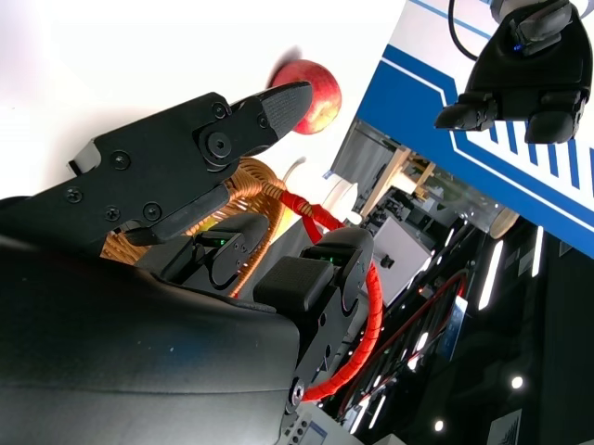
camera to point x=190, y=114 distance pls roughly 0.085 meters
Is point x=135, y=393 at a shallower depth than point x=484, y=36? yes
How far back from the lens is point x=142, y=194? roughly 0.076 meters
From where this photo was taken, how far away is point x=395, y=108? roughly 1.273 meters
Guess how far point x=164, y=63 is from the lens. roughly 0.248 meters
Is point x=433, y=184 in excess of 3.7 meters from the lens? no
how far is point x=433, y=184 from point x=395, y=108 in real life roughly 0.577 meters
